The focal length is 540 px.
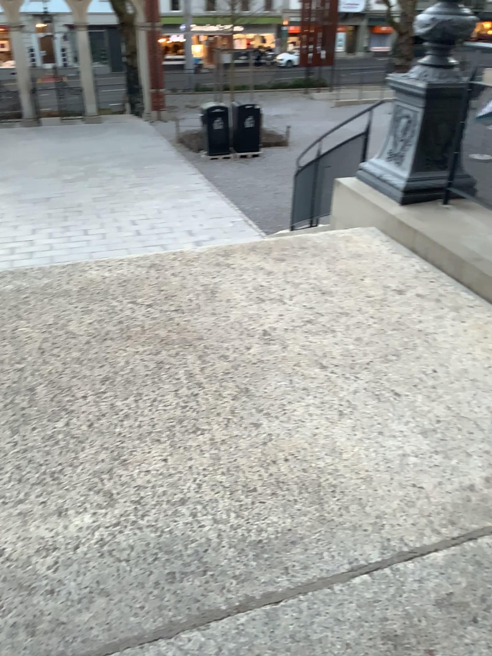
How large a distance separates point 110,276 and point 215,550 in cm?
198

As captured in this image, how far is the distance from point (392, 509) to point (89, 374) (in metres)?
1.34

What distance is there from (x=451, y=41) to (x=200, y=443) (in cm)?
315

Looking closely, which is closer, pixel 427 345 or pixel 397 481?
pixel 397 481

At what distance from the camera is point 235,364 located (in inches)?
94.6

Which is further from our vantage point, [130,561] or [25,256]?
[25,256]

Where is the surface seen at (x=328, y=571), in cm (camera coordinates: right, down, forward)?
(23, 71, 152)

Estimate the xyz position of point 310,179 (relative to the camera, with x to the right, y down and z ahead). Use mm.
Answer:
(532, -1155, 4414)

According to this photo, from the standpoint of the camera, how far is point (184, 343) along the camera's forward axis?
100 inches

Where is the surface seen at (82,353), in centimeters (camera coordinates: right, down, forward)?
(-74, 15, 246)

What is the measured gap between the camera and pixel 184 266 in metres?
3.30

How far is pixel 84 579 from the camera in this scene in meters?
1.50

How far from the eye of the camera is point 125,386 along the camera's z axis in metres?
2.25

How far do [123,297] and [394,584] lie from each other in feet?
6.59

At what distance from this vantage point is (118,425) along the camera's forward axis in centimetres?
205

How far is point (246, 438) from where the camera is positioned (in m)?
1.99

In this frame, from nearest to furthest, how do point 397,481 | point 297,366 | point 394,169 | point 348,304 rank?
point 397,481 → point 297,366 → point 348,304 → point 394,169

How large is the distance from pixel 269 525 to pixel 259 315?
131cm

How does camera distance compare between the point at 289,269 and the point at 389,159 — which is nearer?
the point at 289,269

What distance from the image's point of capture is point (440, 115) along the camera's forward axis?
11.8 feet

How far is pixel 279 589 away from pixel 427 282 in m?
2.16

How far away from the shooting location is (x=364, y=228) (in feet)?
12.9

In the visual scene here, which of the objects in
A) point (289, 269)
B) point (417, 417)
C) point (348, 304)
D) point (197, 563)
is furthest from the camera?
point (289, 269)
